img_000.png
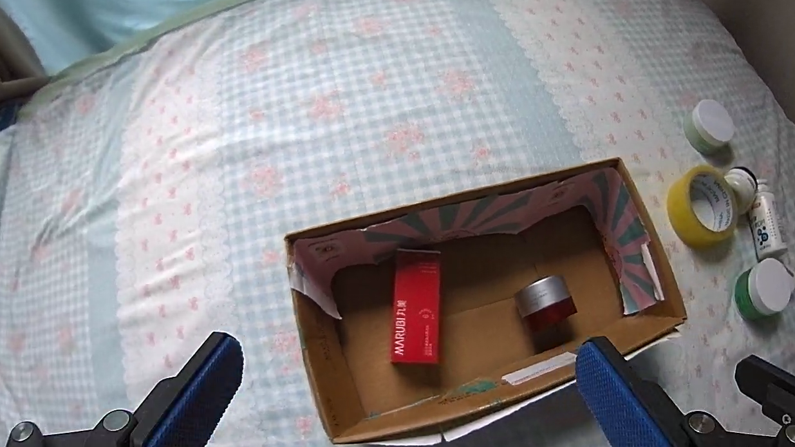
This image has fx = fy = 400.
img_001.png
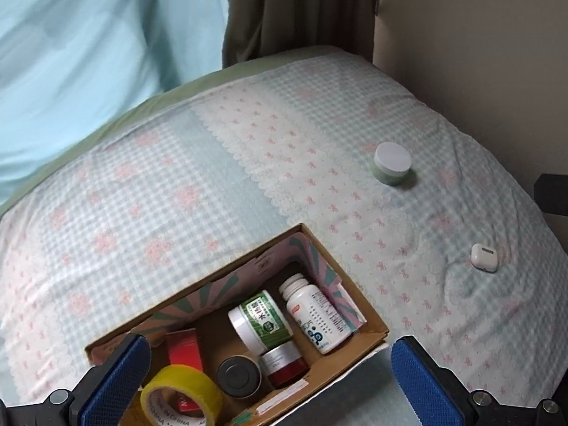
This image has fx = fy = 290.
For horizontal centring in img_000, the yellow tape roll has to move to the left.
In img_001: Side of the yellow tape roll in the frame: left.
